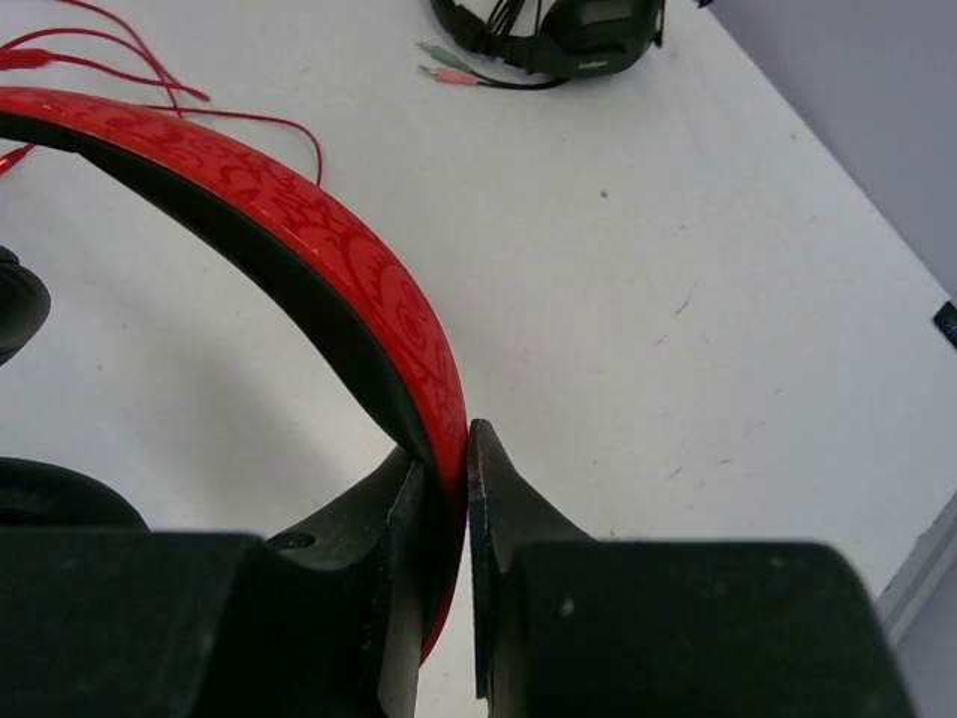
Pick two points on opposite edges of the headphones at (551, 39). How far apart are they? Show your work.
Real span ≈ 16.5 cm
Edge pixels: (455, 39), (661, 39)
Apparent span = 661 − 455 = 206 px
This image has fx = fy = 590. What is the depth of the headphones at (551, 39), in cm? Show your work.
Depth = focal length × real span / apparent span = 590 × 16.5 / 206 = 47.3 cm
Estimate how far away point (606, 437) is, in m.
0.440
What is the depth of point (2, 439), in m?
0.358
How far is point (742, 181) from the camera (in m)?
0.512
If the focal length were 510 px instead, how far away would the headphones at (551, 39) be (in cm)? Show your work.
Depth = focal length × real span / apparent span = 510 × 16.5 / 206 = 40.8 cm
